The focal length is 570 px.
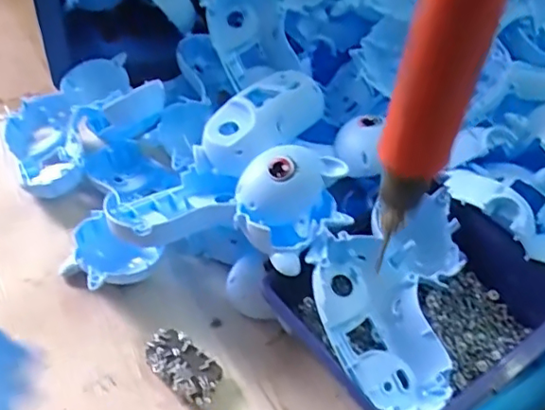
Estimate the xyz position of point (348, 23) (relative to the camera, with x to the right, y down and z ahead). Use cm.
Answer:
(7.0, -16.7, 52.6)

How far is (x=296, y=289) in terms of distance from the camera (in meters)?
0.405

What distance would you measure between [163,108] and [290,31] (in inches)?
5.68

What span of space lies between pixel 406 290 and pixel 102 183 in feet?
0.871

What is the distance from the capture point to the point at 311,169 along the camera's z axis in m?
0.402

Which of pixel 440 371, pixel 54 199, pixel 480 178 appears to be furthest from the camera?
pixel 54 199

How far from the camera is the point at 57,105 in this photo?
541 mm

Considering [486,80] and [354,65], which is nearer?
[486,80]

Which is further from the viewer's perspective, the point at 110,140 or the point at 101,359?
the point at 110,140

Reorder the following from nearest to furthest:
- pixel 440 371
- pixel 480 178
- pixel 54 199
pixel 440 371
pixel 480 178
pixel 54 199

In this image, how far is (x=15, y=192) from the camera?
1.579ft

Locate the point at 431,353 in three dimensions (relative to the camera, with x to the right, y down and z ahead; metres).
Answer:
(0.101, 0.094, 0.364)

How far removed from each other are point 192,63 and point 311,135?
154mm

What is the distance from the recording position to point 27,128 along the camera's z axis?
550 mm

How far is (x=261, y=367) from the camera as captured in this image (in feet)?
1.314

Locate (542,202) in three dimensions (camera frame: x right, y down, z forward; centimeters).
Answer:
(19.1, -0.2, 40.5)

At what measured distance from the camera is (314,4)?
0.529 meters

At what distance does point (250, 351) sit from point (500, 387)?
166mm

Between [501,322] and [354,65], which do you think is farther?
[354,65]

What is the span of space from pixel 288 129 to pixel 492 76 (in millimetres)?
156

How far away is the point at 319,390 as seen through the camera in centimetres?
38.9

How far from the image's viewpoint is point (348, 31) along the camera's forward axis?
53.0 centimetres

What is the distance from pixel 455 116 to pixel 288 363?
22.7 centimetres
